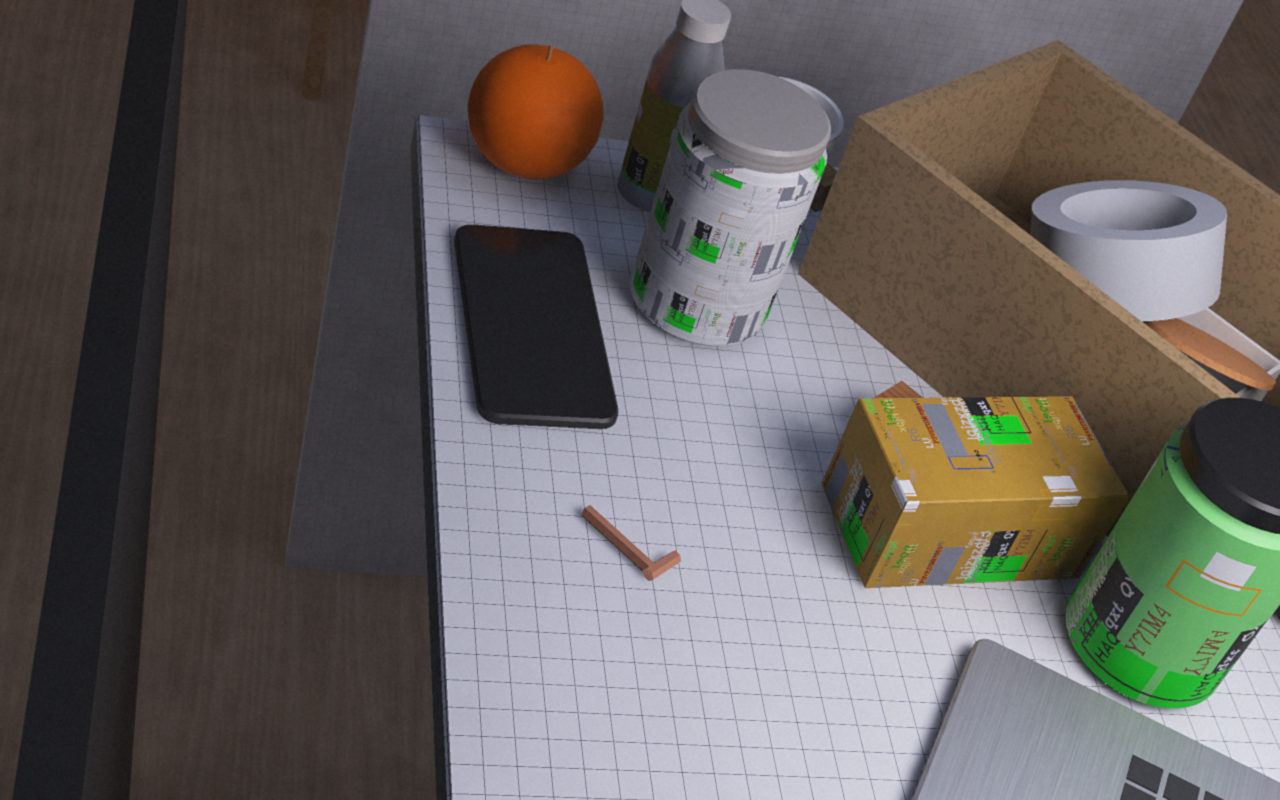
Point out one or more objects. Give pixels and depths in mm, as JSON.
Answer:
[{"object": "bottle", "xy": [671, 94], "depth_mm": 1059}, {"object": "box", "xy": [971, 490], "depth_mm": 900}]

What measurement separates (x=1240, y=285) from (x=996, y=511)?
0.985ft

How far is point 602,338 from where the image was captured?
1.009m

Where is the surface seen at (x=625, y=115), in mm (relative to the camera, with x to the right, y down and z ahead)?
(-12, -244, 1533)

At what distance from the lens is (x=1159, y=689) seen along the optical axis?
89.9 cm

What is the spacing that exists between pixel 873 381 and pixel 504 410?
0.233 meters

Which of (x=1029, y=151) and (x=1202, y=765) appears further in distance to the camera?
(x=1029, y=151)

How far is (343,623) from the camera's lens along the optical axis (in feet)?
6.104

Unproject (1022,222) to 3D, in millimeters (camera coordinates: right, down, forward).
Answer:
(256, -119, 1200)

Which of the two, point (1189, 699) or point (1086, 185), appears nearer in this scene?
point (1189, 699)

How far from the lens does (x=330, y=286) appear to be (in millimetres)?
1630

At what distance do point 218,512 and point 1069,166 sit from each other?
3.588 ft

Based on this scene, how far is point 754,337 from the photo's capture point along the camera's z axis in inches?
41.44

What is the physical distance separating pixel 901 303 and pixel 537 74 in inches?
10.01

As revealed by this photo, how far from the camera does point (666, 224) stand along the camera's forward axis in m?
0.994

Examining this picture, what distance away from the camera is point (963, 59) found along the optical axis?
1.533m

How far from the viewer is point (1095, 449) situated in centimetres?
94.6

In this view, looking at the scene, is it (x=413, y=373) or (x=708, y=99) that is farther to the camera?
(x=413, y=373)
